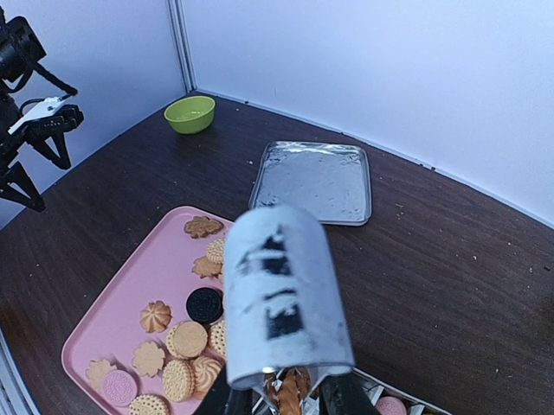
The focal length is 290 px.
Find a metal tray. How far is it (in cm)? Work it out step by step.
Location: (320, 177)
Endpoints: (257, 178), (369, 187)
Size in pixels = √((369 - 257)² + (187 - 178)²) = 112 px
Physical size ≈ 18.9 cm
Depth = focal length · physical size / size in pixels = 290 · 18.9 / 112 = 48.9 cm
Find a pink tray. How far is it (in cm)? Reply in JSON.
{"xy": [157, 272], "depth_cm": 37.2}
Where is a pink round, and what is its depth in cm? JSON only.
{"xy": [119, 389], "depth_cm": 24.9}
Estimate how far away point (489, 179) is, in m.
0.465
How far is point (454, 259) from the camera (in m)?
0.371
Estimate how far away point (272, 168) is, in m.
0.514
